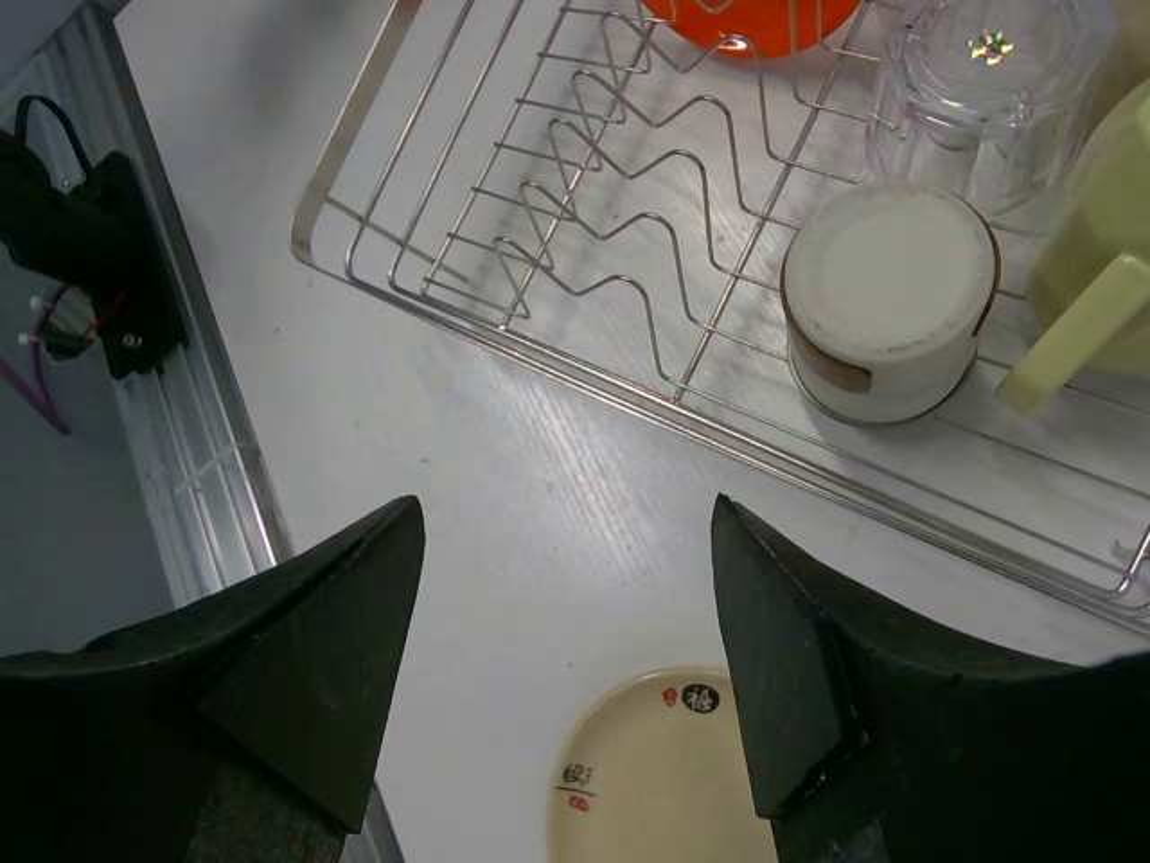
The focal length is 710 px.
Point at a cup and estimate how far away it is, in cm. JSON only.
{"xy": [892, 274], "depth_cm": 23.0}
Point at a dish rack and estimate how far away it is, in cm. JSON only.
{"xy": [604, 243], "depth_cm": 39.8}
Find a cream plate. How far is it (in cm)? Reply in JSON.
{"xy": [649, 782], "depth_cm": 33.4}
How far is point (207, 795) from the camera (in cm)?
6.9
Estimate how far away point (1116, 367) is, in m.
0.267
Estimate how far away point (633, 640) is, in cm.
35.4
